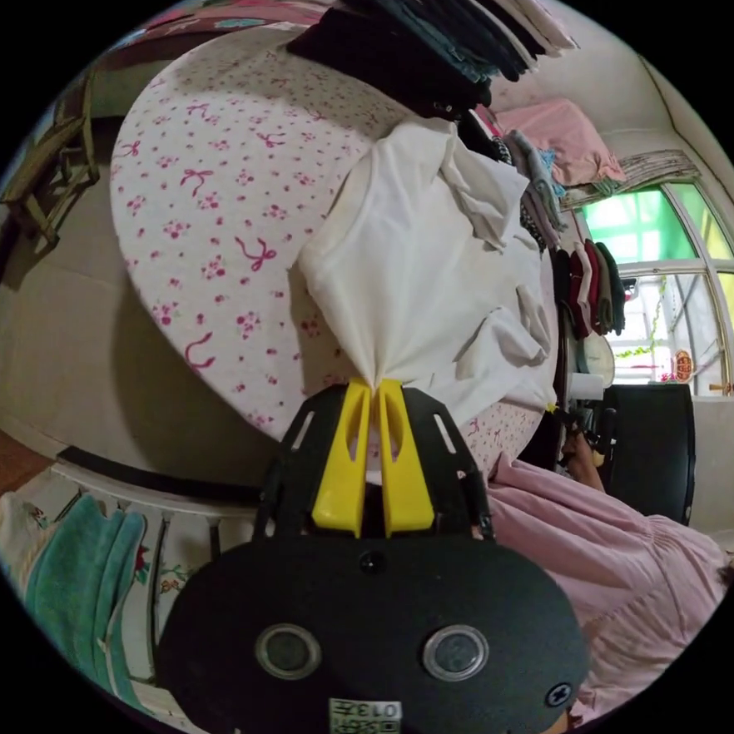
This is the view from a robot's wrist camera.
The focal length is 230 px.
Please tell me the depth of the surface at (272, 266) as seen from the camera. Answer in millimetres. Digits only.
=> 169
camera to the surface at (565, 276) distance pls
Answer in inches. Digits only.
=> 28.3
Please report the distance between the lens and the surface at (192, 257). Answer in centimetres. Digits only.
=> 13.4
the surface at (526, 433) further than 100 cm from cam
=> no
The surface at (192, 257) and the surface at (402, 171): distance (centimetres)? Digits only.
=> 25.0
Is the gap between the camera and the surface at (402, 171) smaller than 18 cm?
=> no
